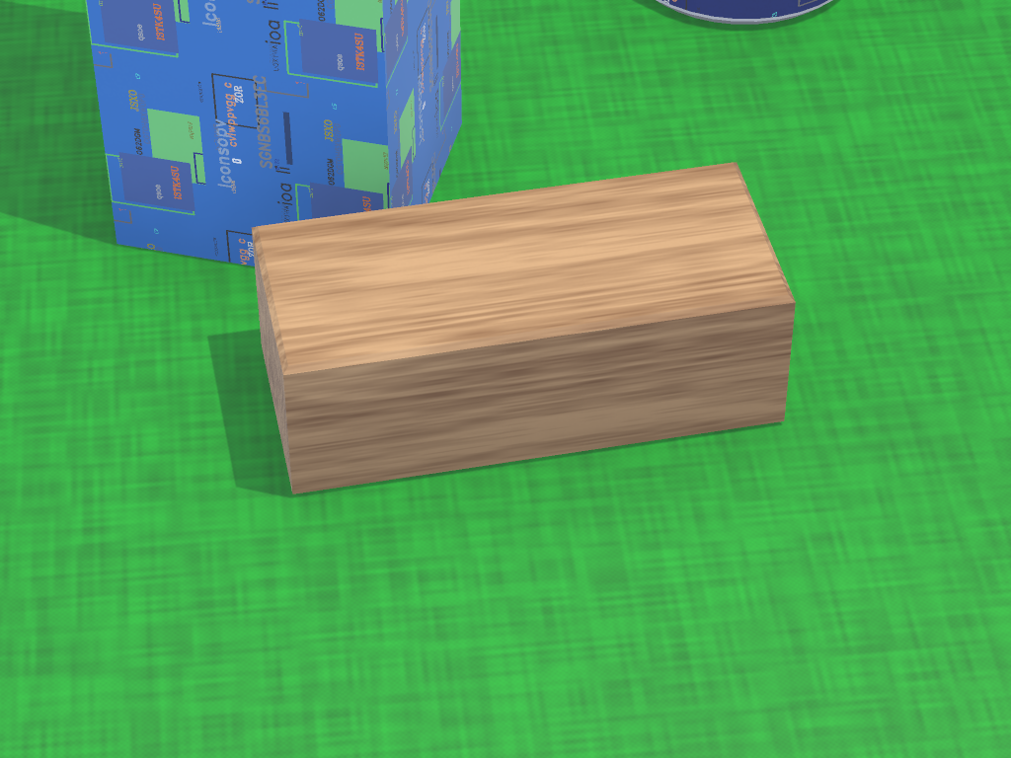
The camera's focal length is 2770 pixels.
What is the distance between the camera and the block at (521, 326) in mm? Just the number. 649
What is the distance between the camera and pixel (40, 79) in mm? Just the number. 786
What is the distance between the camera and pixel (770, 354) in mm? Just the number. 667
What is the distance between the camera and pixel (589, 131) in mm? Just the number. 769
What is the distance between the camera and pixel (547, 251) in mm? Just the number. 668
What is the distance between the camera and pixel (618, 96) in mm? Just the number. 780
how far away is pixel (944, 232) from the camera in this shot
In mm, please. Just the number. 738
